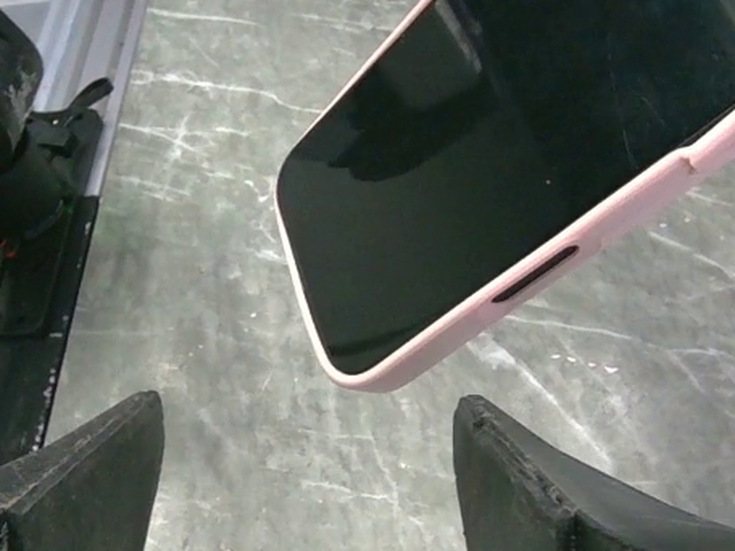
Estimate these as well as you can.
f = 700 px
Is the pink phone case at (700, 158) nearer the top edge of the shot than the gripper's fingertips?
yes
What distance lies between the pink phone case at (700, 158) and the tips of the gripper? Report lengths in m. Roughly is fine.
approx. 0.09 meters
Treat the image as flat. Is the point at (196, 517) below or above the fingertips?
below
